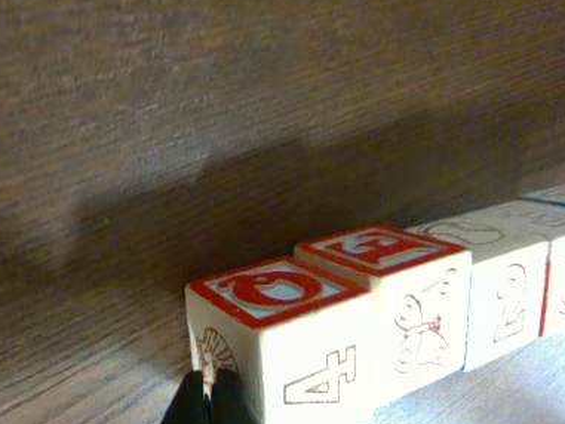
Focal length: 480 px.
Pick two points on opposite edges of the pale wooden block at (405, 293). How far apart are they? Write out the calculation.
True span ≈ 4.0 cm
Edges: (366, 227), (452, 372)
Span in pixels = √((452 − 366)² + (372 − 227)²) = 169 px
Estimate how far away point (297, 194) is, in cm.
12.1
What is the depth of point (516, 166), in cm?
17.3
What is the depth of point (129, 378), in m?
0.109
